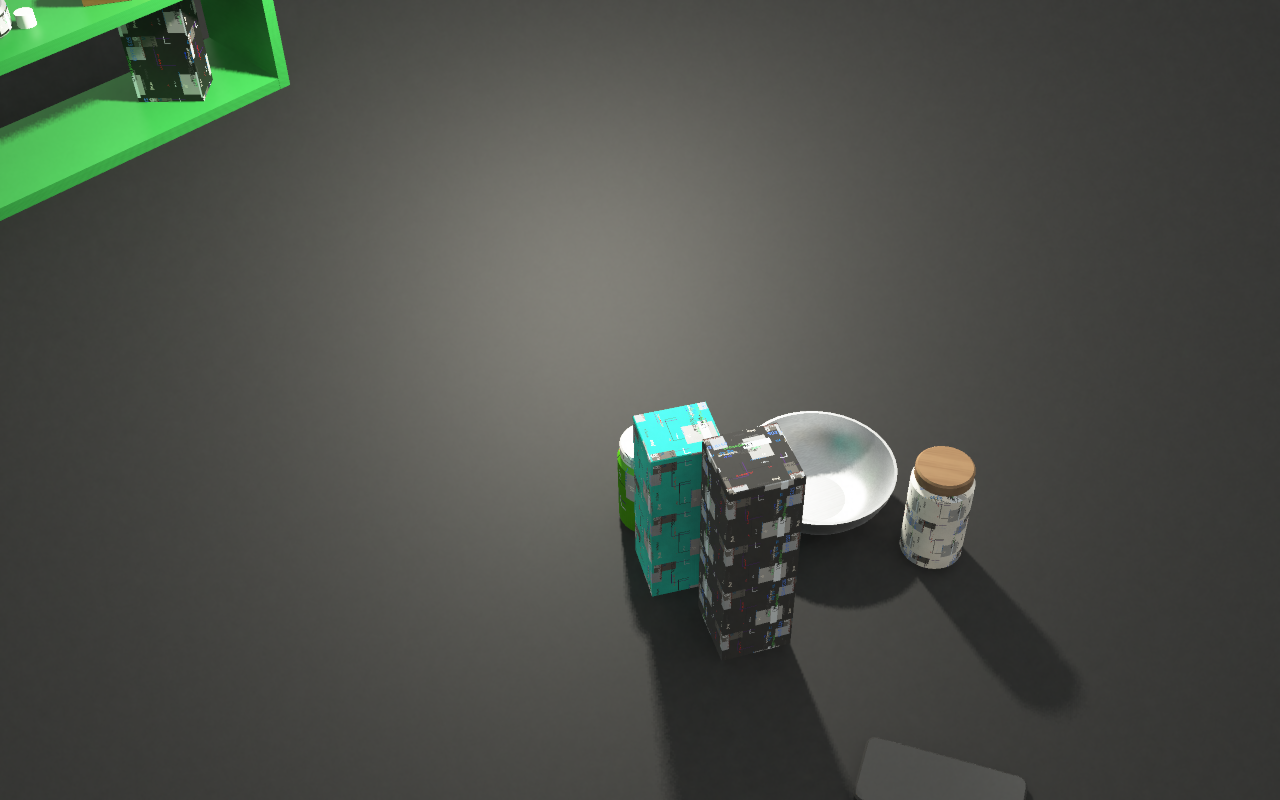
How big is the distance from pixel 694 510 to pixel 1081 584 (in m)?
0.404

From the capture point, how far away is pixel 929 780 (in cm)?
126.5

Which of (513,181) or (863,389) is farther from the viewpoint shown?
(513,181)

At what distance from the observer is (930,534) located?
1.411 meters

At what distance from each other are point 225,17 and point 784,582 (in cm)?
133.8

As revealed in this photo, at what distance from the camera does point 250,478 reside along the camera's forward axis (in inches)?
61.20

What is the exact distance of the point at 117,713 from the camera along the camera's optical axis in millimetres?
1336

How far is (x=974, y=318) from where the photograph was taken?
1.735 m

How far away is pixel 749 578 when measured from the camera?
1.297 metres

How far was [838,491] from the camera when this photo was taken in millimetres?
1525

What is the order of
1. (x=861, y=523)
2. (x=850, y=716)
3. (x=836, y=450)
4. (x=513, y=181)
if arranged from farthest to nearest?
(x=513, y=181), (x=836, y=450), (x=861, y=523), (x=850, y=716)

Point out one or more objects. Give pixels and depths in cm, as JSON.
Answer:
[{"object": "jar", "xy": [938, 507], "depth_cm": 138.3}, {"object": "box", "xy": [669, 494], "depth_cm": 133.3}]

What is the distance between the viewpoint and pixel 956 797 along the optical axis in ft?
4.111

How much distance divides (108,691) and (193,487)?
264 millimetres

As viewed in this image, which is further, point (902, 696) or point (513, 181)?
point (513, 181)

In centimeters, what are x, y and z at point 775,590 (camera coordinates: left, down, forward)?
(-12.4, 17.5, 132.1)

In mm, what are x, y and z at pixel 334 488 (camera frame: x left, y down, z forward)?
(327, 95, 1542)

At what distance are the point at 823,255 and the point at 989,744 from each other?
0.728 m
